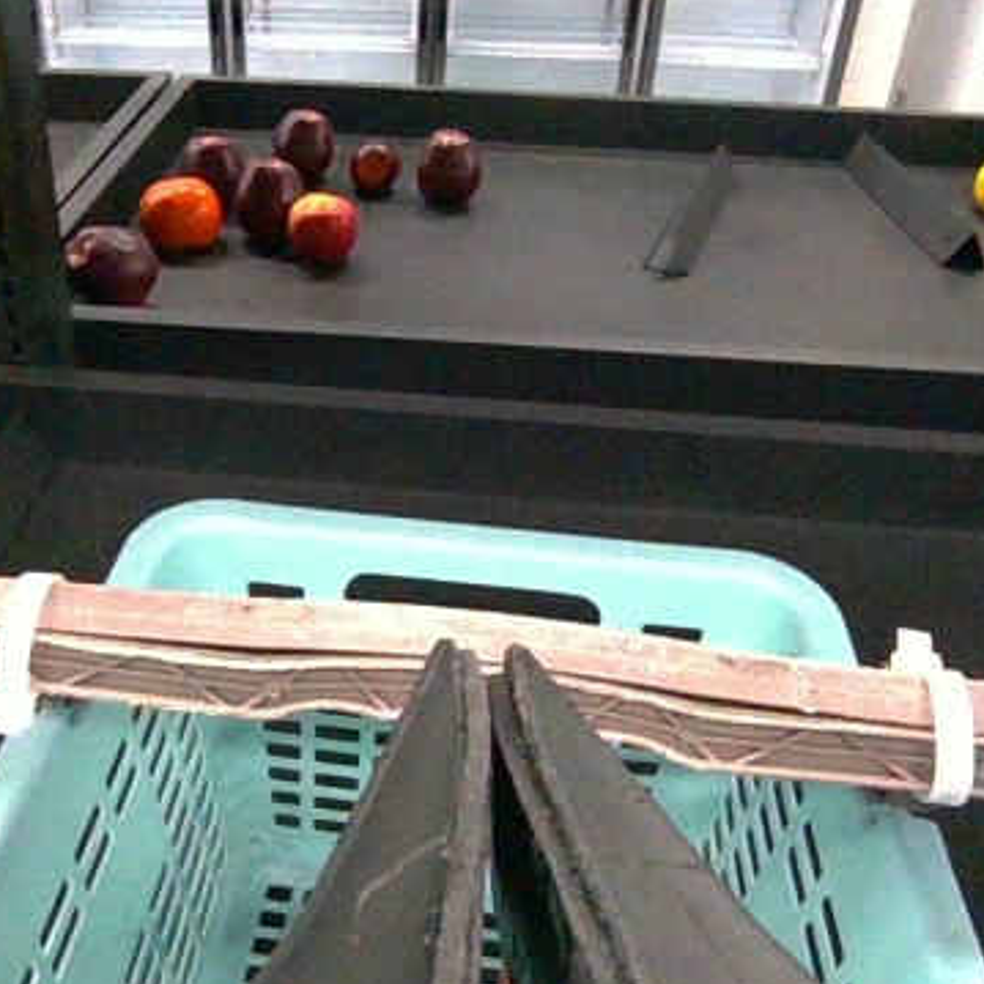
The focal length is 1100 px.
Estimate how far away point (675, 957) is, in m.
0.062
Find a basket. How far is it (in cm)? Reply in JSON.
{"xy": [135, 856], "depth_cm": 40.3}
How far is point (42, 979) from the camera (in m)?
0.332
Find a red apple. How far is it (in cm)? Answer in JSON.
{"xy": [322, 217], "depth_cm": 113.9}
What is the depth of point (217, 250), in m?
1.211
